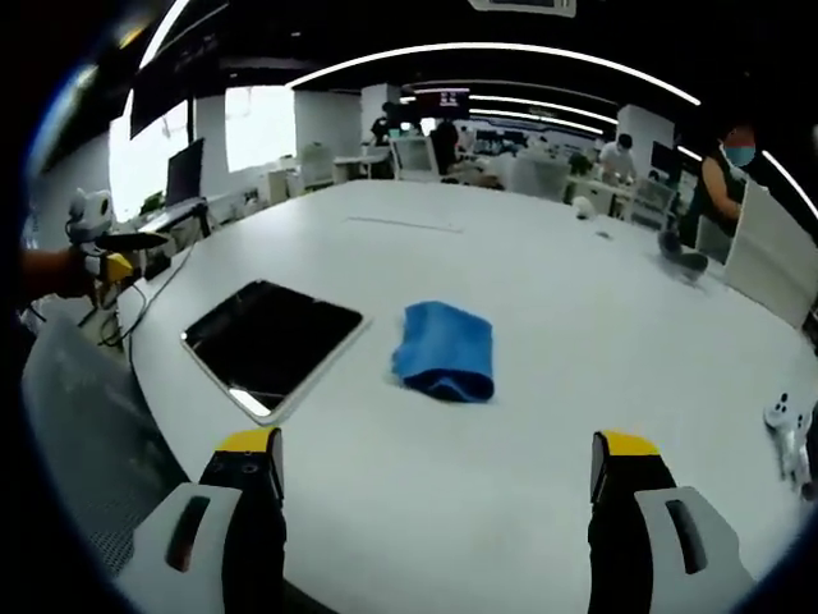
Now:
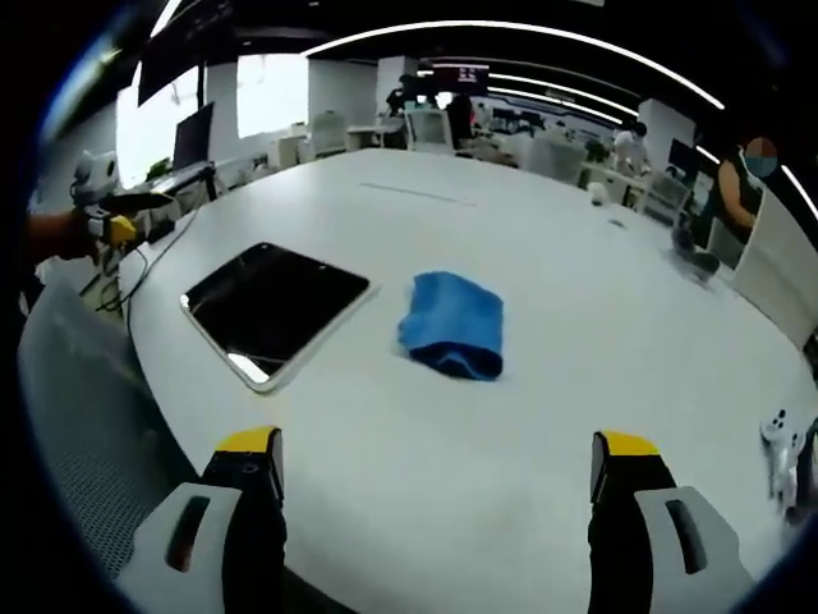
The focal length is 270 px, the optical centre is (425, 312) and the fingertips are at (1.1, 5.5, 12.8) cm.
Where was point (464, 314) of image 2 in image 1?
[454, 340]
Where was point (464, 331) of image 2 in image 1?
[455, 358]
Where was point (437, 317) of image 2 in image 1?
[428, 346]
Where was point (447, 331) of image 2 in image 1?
[439, 359]
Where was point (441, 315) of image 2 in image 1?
[432, 343]
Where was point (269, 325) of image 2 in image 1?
[268, 361]
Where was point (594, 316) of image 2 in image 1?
[583, 330]
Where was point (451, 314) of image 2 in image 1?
[441, 341]
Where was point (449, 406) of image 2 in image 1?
[442, 430]
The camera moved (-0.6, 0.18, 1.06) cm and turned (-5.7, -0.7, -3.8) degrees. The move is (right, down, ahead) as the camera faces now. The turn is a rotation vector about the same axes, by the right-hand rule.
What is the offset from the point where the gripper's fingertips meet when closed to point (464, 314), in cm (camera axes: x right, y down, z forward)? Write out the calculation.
Match in image 1: (454, 340)
Lens distortion: small
With the camera's turn undone = (454, 340) rotated by (5.7, 0.7, 3.8) degrees = (456, 315)
Disparity in x = 456 - 464 = -8 px, too small to triangulate
Depth by eye ≈ 22.2 cm
Right of the camera = (x - centre x) · depth / focal length = (464 - 425) · 22.2 / 270 = 3.2 cm
Down from the camera = (y - centre y) · depth / focal length = (314 - 312) · 22.2 / 270 = 0.2 cm
Offset = (right, down, depth) - fingertips = (3.2, 0.2, 22.2) - (1.1, 5.5, 12.8) = (2.1, -5.3, 9.4) cm
Between the fingers? no
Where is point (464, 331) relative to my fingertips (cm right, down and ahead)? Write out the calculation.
Match in image 1: (455, 358)
Lens distortion: small
With the camera's turn undone = (455, 358) rotated by (5.7, 0.7, 3.8) degrees = (456, 333)
Disparity in x = 456 - 464 = -8 px, too small to triangulate
Depth by eye ≈ 20.5 cm
Right of the camera = (x - centre x) · depth / focal length = (464 - 425) · 20.5 / 270 = 3.0 cm
Down from the camera = (y - centre y) · depth / focal length = (331 - 312) · 20.5 / 270 = 1.4 cm
Offset = (right, down, depth) - fingertips = (3.0, 1.4, 20.5) - (1.1, 5.5, 12.8) = (1.9, -4.1, 7.7) cm
Between the fingers? no
